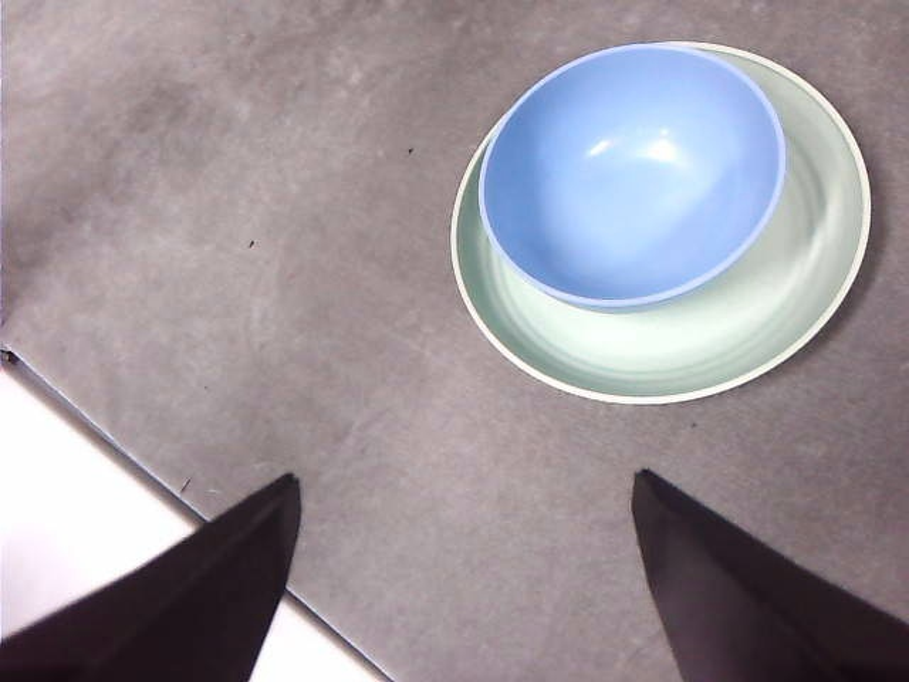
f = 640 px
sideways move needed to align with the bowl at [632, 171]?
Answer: 94 mm right
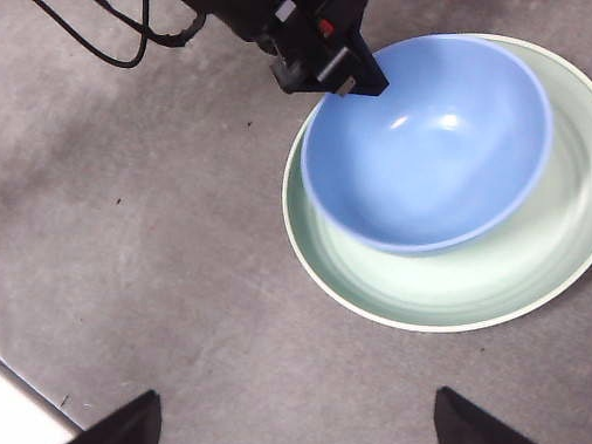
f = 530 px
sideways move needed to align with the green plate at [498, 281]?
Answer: 119 mm right
